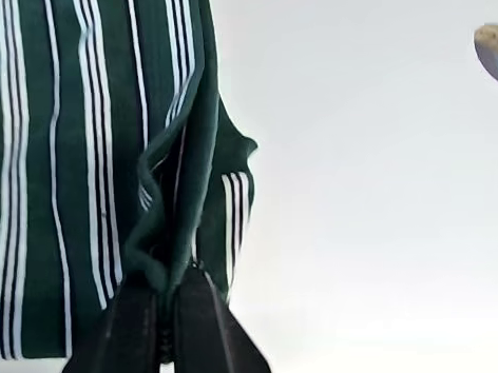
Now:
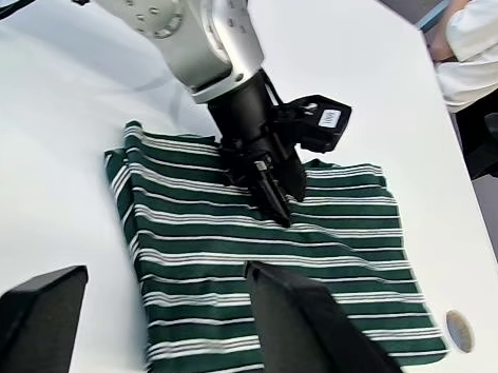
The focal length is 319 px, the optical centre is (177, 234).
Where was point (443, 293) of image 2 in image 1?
[442, 13]
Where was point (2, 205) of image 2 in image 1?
out of view
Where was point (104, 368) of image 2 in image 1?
out of view
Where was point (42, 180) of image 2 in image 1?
out of view
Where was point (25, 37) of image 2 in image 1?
out of view
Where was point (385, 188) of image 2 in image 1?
out of view
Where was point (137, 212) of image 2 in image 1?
out of view
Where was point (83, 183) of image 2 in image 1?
out of view
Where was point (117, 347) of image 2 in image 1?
out of view
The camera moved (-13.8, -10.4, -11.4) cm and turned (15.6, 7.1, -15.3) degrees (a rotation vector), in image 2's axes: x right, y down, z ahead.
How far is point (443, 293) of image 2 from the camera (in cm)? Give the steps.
Match in image 1: (442, 13)
Lens distortion: small
Corrected for the turn = (442, 13) rotated by (-15.6, -7.1, 15.3) degrees = (388, 191)
Shift in y = 191 - 293 = -102 px
Pixels from centre = 191 - 234 = -43 px
Depth = (focal length * move down - pixels from centre * move ahead) / shift = (319 * (-10.4) - (-43) * (-11.4)) / (-102) = (-3317.6 - 490.2) / (-102) = -3807.8 / (-102) = 37.3 cm
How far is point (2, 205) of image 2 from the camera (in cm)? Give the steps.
Match in image 1: out of view, so can't triangulate
Depth by eye ~ 23.8 cm
